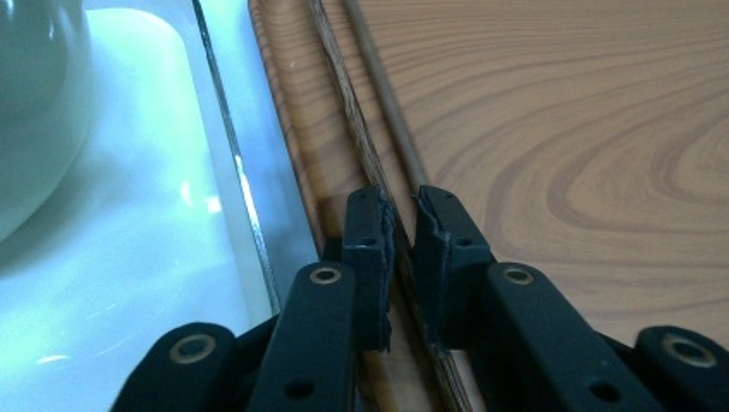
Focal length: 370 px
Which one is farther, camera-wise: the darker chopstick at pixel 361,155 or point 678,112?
That would be point 678,112.
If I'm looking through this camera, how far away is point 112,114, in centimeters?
I'd say 11.3 centimeters.
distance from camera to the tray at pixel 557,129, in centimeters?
Maybe 13.7 centimeters.
